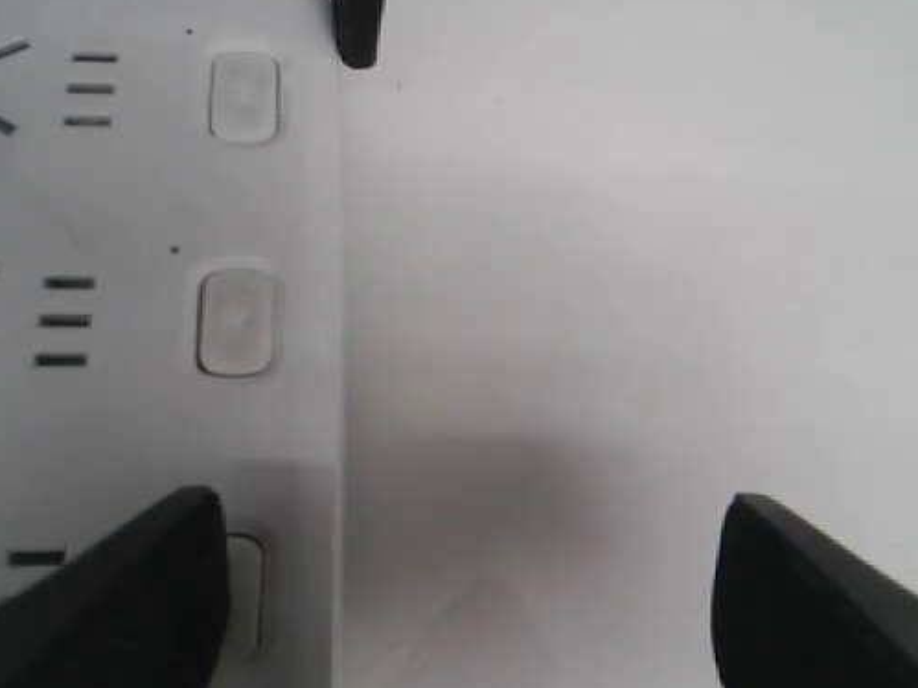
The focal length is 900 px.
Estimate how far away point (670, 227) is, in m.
0.179
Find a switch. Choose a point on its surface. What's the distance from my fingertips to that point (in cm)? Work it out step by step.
Where the fingertips would meet: pixel (472, 602), depth ≈ 12.0 cm
Switch: pixel (247, 593), depth ≈ 12.3 cm
Ahead = object depth − fingertip depth = 12.3 − 12.0 = 0.3 cm
Right of the fingertips ≈ -3.0 cm
Down from the fingertips ≈ -0.1 cm
Total distance = √(ahead² + right² + down²) = √(0.3² + (-3.0)² + (-0.1)²) = 3.0 cm
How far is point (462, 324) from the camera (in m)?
0.169
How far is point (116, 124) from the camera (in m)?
0.145
